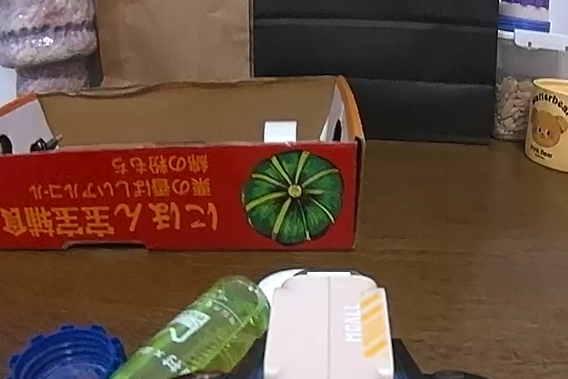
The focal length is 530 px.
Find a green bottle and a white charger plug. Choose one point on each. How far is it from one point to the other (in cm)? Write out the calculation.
Green bottle: pixel (192, 339), depth ≈ 19.9 cm
White charger plug: pixel (330, 366), depth ≈ 11.6 cm
Gap across the image ≈ 5.5 cm
Depth gap = 19.9 - 11.6 = 8.3 cm
Straight-line distance = √(gap across the image² + depth gap²) = √(5.5² + 8.3²) = 10.0 cm
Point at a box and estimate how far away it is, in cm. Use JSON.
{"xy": [135, 203], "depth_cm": 31.0}
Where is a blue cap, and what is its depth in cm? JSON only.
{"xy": [62, 364], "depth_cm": 20.5}
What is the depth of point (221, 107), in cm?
51.3
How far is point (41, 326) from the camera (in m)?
0.250
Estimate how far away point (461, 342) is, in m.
0.249
